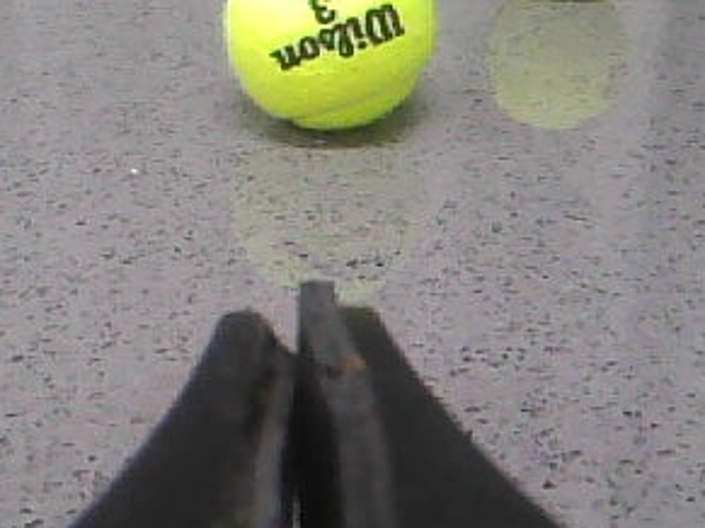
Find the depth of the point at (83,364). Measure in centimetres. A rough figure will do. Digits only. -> 27
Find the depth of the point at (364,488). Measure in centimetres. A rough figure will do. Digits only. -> 8
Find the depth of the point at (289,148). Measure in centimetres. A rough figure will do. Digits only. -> 37
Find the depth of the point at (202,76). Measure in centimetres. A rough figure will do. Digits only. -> 43
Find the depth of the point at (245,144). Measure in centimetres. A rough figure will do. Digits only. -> 38
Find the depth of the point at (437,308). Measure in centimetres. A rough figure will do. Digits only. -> 29
